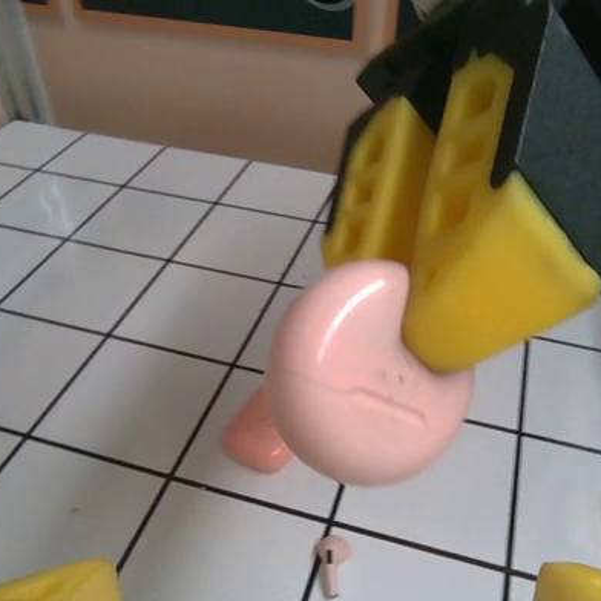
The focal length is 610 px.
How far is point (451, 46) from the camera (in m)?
0.15
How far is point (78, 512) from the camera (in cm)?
34.5
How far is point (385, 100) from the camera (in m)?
0.16
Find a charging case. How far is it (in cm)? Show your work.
Pixel: (247, 440)
Edge pixels: (239, 407), (267, 472)
Size in the image = sqrt((267 - 239)^2 + (472 - 407)^2) = 71 px
Physical size: about 4.5 cm
Distance = focal length * physical size / size in the image = 610 * 4.5 / 71 = 38.7 cm
